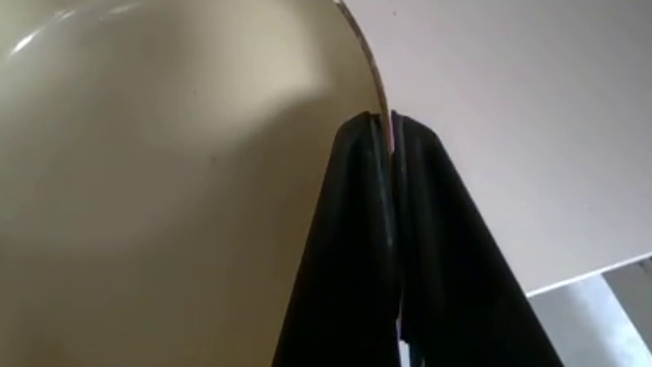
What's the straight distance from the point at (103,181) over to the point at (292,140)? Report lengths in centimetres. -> 5.4
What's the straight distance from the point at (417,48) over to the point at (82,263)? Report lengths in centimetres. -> 11.0
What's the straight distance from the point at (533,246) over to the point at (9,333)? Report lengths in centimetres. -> 14.0
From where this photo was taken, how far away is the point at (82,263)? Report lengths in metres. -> 0.154
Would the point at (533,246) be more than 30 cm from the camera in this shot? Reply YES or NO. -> NO
